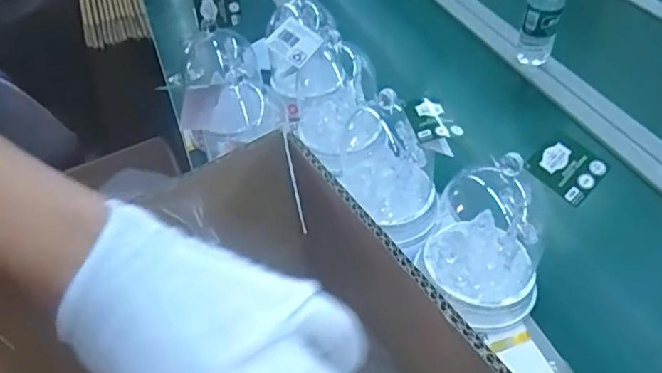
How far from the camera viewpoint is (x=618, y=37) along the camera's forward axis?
43.41 inches

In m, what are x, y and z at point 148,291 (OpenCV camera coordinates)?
(-0.074, 0.043, 0.218)

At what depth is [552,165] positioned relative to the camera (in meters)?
0.58

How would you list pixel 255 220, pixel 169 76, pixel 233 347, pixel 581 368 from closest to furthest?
1. pixel 233 347
2. pixel 255 220
3. pixel 581 368
4. pixel 169 76

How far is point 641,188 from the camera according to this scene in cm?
78.4

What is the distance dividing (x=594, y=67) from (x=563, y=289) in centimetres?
64.9

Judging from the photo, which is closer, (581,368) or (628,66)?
(581,368)

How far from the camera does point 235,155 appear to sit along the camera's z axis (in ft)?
1.14

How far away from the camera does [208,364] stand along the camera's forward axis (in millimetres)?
197

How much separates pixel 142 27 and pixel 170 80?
0.761ft

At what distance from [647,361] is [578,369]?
3.93 inches

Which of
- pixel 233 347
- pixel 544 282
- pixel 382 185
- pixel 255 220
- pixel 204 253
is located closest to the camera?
pixel 233 347

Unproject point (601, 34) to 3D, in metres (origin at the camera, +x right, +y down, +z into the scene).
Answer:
(0.562, -0.316, 1.116)

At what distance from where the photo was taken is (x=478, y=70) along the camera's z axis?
1.21 m

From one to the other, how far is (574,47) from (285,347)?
1143 millimetres

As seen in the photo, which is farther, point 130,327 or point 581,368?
point 581,368

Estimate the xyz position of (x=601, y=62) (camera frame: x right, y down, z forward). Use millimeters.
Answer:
(576, -263, 1144)

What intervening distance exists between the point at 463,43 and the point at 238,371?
1.20m

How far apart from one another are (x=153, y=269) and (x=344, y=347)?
85 millimetres

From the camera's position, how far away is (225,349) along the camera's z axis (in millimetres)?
200

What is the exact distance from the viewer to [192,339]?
20.3 centimetres

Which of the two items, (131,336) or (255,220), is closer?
(131,336)

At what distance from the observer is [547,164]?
0.58 m
